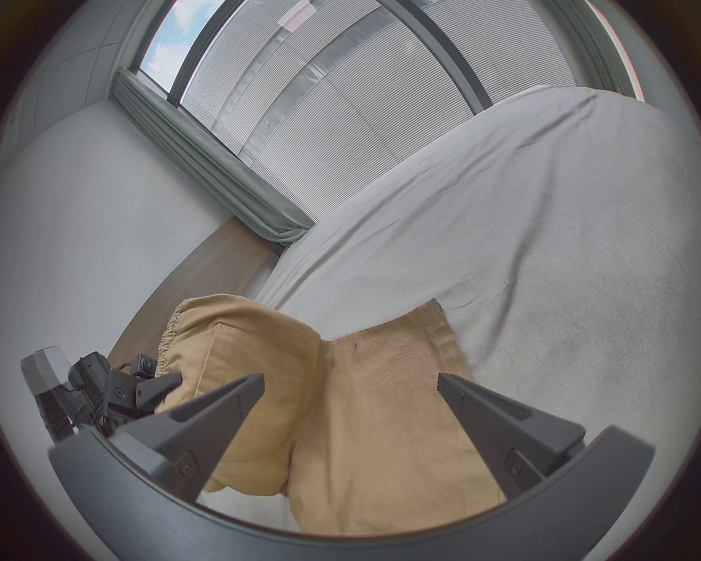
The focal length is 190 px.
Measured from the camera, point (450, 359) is 16.6 cm away.
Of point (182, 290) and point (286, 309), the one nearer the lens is point (286, 309).
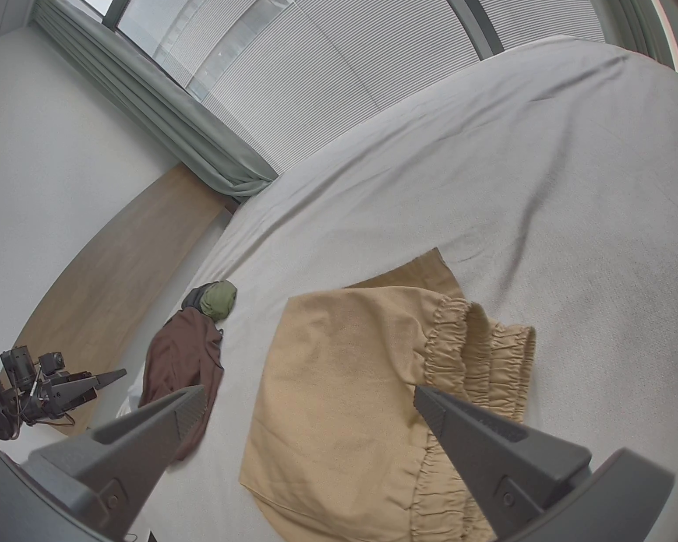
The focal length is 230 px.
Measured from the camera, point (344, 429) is 15.8 cm away.
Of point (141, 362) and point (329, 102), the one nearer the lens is point (141, 362).
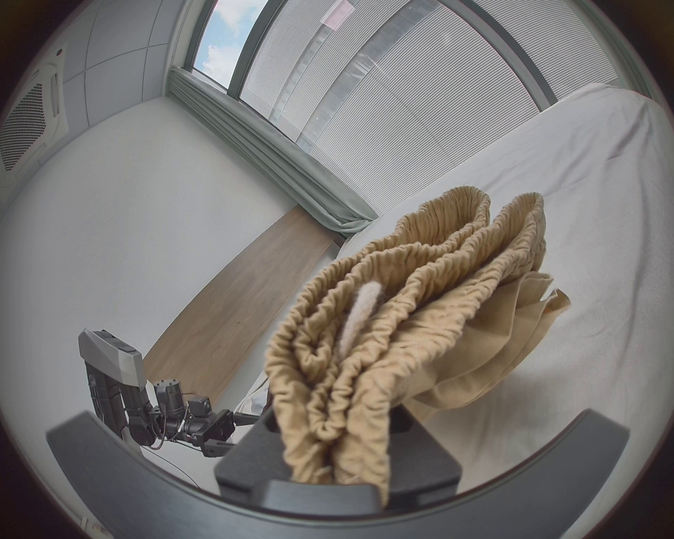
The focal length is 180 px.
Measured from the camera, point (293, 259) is 115.4 cm away.
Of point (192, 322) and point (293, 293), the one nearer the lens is point (192, 322).
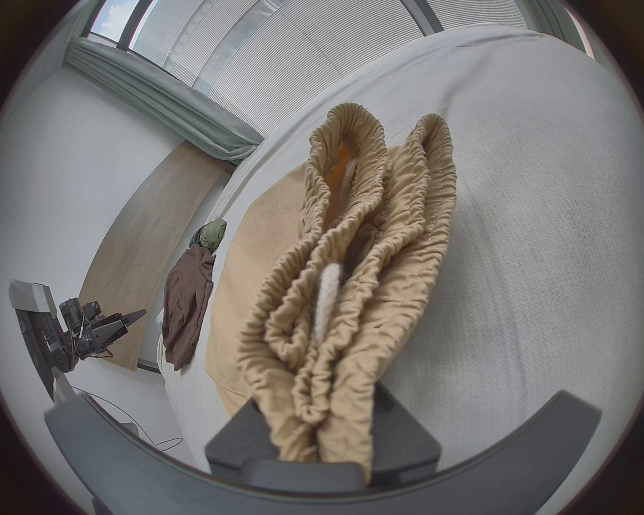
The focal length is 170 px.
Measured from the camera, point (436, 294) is 7.8 cm away.
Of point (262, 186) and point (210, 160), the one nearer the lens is point (262, 186).
